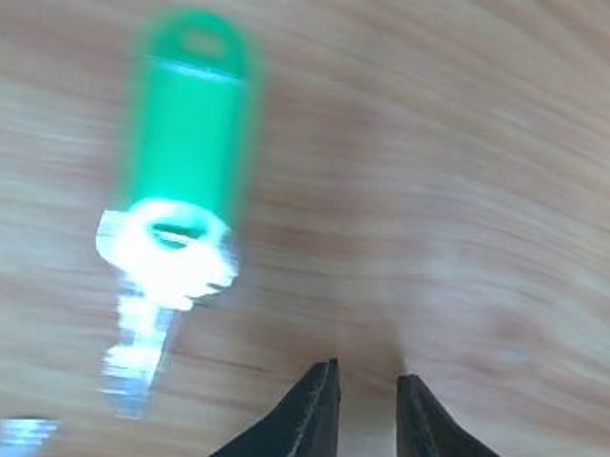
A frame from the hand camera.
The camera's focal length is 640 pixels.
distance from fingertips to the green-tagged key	0.057 m
